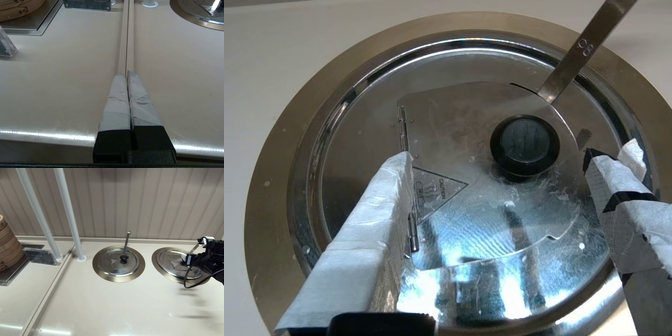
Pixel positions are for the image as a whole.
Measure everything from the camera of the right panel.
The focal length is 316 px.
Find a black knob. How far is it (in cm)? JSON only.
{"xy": [526, 143], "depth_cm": 19.4}
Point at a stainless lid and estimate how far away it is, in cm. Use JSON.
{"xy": [464, 216], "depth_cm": 19.7}
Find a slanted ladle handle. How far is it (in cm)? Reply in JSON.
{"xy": [581, 50], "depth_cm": 19.9}
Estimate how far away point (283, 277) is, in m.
0.180
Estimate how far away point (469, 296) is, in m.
0.177
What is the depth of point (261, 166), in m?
0.211
